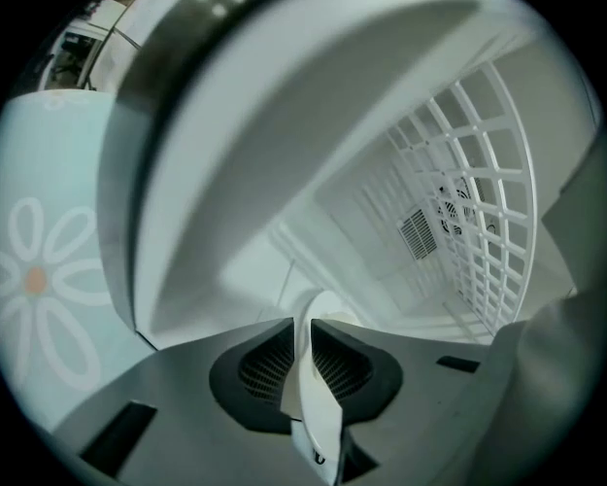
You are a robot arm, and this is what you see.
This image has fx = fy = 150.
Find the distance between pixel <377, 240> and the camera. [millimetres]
Around 216 millimetres.
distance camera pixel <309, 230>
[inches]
The camera is 8.5 inches from pixel <309, 230>.
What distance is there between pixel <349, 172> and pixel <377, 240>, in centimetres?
approx 11.2 centimetres
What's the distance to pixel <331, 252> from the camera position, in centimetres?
Its depth is about 22.8 centimetres.
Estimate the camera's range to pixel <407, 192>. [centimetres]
Roughly 18.4 centimetres.
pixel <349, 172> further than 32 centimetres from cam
no
